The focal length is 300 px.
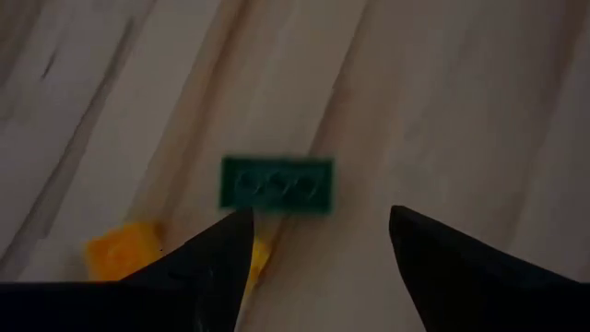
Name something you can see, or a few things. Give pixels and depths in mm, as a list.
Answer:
- green brick (276,184): 169 mm

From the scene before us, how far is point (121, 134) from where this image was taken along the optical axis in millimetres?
195

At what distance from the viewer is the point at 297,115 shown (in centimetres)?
19.6

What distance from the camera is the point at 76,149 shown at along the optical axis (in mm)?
195

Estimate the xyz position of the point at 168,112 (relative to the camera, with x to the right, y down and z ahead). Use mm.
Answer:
(-85, -37, 196)

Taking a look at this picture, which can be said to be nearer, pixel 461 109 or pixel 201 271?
pixel 201 271

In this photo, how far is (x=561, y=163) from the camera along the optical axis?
0.630 ft

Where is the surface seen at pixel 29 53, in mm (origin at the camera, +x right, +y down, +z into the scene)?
(-182, -78, 201)

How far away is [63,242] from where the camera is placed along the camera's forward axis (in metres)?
0.189

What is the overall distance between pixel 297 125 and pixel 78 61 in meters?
0.155

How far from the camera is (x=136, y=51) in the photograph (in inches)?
7.89

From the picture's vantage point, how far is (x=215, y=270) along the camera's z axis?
7.0 centimetres

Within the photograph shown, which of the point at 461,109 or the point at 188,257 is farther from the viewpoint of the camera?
the point at 461,109

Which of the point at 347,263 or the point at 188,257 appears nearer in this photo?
the point at 188,257

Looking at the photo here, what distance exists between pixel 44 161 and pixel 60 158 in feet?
0.034

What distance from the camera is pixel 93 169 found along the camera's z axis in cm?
19.3

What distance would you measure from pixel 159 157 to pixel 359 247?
14.2cm

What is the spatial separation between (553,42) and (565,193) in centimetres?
10.1
